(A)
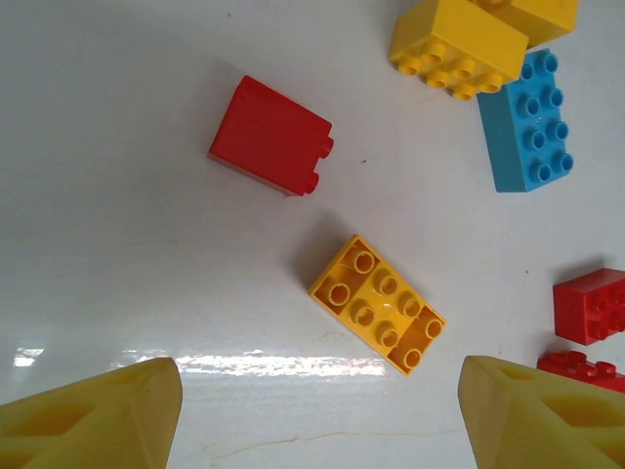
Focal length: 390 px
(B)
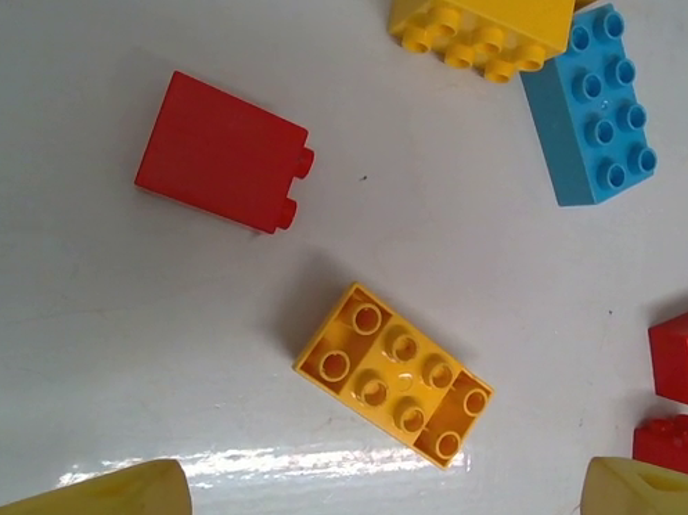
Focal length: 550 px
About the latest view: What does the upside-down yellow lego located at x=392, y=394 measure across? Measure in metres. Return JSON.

{"answer_m": 0.031}

